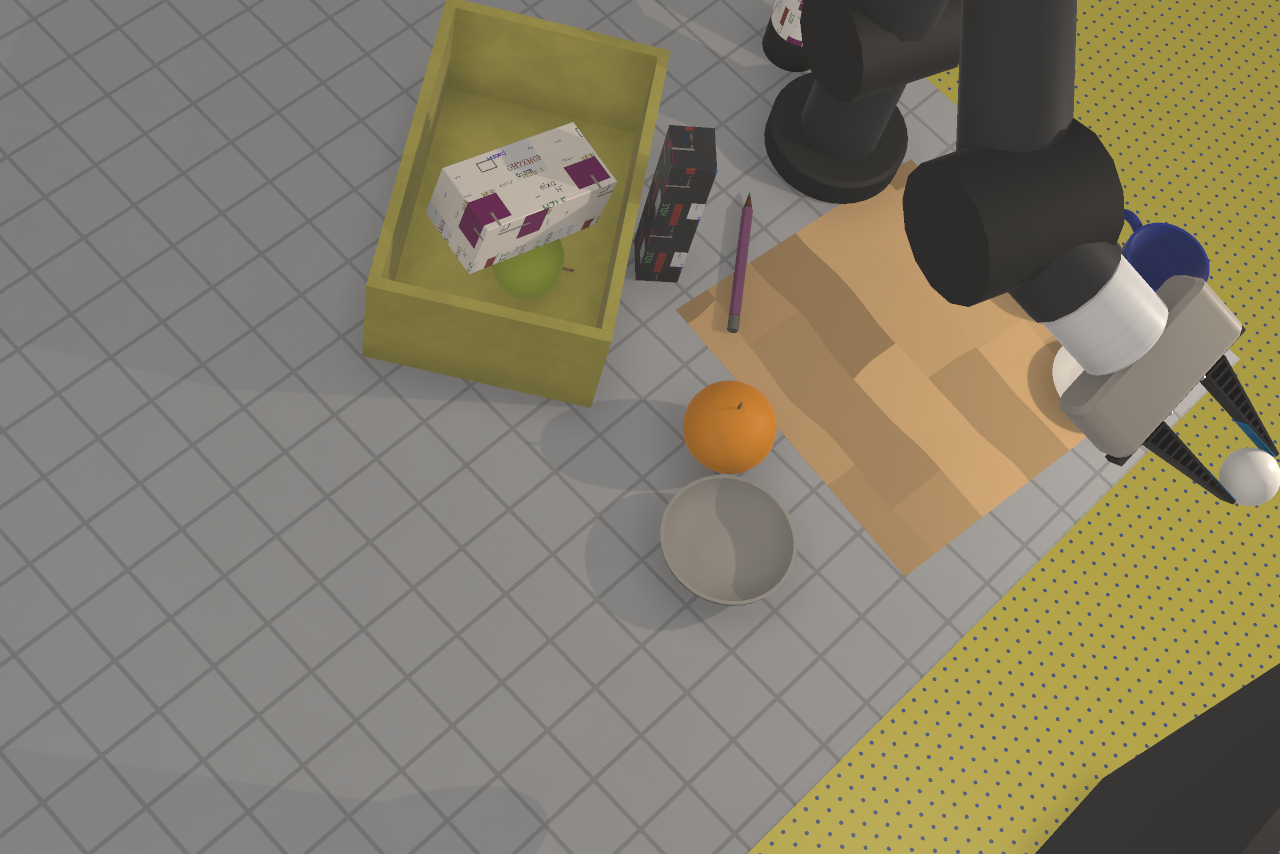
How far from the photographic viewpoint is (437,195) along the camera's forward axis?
57.89 inches

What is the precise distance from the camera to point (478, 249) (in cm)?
145.1

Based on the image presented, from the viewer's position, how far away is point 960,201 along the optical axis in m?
1.162

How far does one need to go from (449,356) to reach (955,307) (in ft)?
1.562

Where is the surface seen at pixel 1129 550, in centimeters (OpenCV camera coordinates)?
(69.0, 17.4, 251.8)

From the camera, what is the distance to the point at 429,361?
151.3 cm

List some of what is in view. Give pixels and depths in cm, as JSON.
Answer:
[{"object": "bowl", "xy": [728, 540], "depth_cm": 150.1}, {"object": "pencil", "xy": [740, 267], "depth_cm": 161.4}]

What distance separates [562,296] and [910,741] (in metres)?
1.019

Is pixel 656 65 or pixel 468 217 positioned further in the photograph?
pixel 656 65

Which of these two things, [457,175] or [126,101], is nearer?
[457,175]

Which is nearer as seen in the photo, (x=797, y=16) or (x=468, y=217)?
(x=468, y=217)

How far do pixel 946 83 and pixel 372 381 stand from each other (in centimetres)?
157.7

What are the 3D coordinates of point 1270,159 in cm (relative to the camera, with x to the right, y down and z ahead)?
(101.3, -43.0, 287.0)

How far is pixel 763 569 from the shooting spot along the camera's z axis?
1.492 meters

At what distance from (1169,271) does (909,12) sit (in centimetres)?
38.3

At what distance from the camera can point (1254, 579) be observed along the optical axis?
2.531m

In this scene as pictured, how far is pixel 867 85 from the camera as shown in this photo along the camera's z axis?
1506mm

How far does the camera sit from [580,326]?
4.704ft
